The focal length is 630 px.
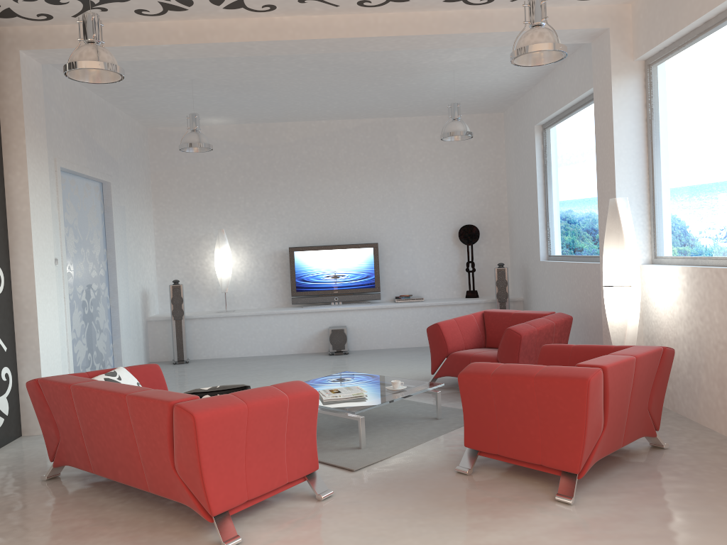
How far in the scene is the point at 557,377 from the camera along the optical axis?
139 inches

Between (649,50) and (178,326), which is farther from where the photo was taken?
(178,326)

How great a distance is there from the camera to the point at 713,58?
15.1 ft

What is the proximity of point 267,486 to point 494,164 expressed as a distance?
7.45 meters

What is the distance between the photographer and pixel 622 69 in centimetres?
556

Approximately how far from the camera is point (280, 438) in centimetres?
355

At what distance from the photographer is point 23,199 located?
5.39 metres

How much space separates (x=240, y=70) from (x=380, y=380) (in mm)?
3753

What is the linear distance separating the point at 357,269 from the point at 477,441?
573 cm

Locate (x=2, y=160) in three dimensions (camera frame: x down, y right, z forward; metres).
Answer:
(-0.95, -3.07, 5.36)

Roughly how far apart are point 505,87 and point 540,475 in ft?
18.9

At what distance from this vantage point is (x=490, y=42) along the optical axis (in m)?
5.77

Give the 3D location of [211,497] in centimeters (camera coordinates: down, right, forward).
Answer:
(114, -77, 318)

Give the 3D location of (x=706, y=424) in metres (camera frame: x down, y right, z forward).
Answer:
(1.14, 2.57, 4.71)

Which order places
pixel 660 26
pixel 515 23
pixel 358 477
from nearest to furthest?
1. pixel 358 477
2. pixel 660 26
3. pixel 515 23

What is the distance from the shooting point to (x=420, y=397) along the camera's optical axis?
20.1 feet

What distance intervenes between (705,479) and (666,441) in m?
0.73

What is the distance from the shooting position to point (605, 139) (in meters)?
5.73

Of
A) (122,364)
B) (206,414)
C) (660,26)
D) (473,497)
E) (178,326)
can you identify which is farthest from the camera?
(178,326)

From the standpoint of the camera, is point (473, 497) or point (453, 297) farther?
point (453, 297)

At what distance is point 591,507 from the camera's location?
339 centimetres

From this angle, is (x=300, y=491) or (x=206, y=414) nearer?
(x=206, y=414)

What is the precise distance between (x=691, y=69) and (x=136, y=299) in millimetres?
7103
